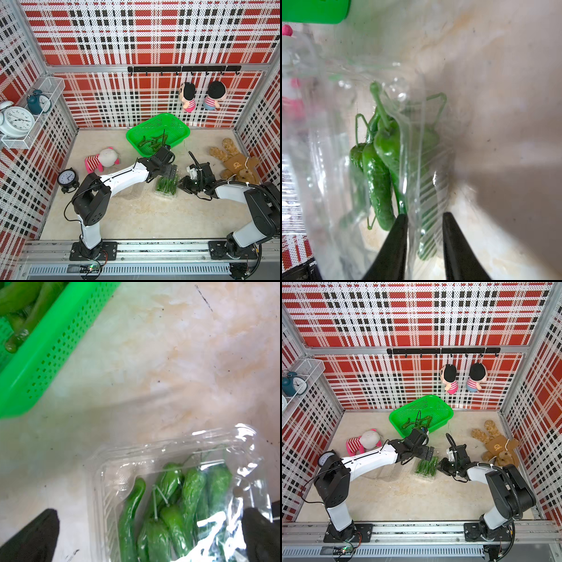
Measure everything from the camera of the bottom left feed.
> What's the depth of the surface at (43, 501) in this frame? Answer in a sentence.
The surface at (43, 501) is at a depth of 19.8 centimetres.
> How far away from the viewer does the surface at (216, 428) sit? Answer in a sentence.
The depth of the surface at (216, 428) is 21.5 centimetres.
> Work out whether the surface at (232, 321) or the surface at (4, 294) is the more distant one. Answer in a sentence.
Comparing the surface at (232, 321) with the surface at (4, 294), the object at greater depth is the surface at (232, 321).
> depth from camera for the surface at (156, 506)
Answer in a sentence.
The z-distance from the camera to the surface at (156, 506) is 18.0 centimetres.
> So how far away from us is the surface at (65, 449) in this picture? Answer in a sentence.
From the viewpoint of this photo, the surface at (65, 449) is 20.5 centimetres away.
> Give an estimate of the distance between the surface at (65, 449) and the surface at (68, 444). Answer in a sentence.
A straight line from the surface at (65, 449) to the surface at (68, 444) would be 0.6 centimetres long.
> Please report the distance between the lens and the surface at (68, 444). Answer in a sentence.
The surface at (68, 444) is at a depth of 20.6 centimetres.
